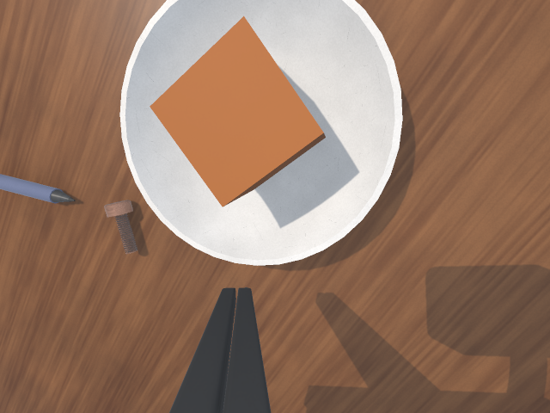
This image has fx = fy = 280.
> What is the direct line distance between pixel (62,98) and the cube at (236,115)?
15 centimetres
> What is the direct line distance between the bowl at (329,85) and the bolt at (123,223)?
15 centimetres
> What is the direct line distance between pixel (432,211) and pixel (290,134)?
10 centimetres
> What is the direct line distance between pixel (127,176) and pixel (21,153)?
8 centimetres
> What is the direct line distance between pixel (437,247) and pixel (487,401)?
10 centimetres
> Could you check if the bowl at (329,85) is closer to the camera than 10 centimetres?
no
